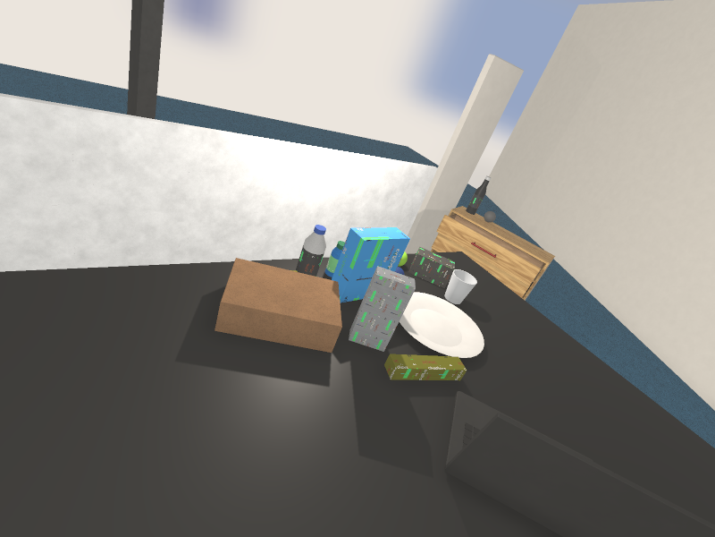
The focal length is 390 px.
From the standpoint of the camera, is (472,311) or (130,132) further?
(472,311)

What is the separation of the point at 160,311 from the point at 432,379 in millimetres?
599

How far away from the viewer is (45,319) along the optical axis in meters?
0.68

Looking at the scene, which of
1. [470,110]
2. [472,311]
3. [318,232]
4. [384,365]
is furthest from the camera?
[470,110]

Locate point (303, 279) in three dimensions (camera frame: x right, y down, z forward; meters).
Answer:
(-0.127, 0.026, 0.914)

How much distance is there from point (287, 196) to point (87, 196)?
58.3 cm

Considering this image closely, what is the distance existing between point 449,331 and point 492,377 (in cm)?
16.3

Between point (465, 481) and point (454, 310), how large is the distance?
1.784 ft

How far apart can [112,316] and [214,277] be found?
243 millimetres

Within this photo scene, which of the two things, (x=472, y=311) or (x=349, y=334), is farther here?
(x=472, y=311)

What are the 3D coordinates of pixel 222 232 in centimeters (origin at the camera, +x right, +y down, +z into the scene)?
(-45.4, -12.2, 131.2)

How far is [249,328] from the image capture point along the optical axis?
795mm

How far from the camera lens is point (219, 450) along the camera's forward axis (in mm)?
590

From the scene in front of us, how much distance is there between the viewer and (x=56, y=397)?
0.57 meters

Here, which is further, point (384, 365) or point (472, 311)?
point (472, 311)

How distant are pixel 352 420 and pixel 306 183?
0.90 meters

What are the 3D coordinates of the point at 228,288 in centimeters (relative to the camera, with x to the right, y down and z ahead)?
(-26.4, 4.1, 79.5)

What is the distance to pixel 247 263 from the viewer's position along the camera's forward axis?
892 millimetres

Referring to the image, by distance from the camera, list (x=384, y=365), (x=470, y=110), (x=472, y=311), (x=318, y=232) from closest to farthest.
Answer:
(x=384, y=365)
(x=318, y=232)
(x=472, y=311)
(x=470, y=110)

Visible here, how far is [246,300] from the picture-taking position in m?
0.78

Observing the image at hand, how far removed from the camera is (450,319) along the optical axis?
112.7 cm

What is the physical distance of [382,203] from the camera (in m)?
1.66

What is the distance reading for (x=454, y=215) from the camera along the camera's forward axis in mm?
2319
